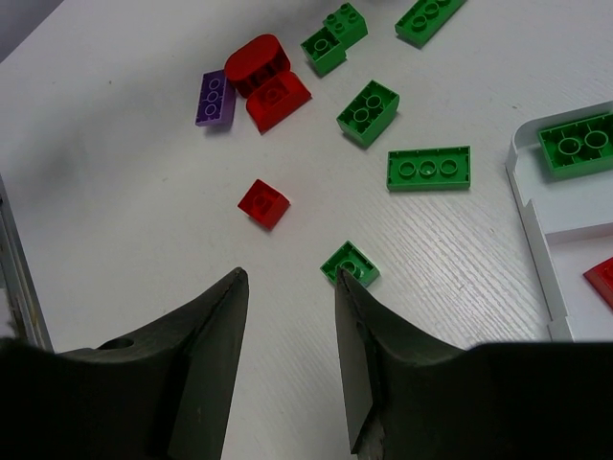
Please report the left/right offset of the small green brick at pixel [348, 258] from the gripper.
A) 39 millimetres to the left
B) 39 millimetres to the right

B)

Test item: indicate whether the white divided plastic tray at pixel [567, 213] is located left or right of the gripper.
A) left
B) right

B)

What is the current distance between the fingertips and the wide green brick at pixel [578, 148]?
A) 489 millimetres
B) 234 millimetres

B)

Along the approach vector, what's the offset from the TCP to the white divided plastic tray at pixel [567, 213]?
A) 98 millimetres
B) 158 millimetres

A)

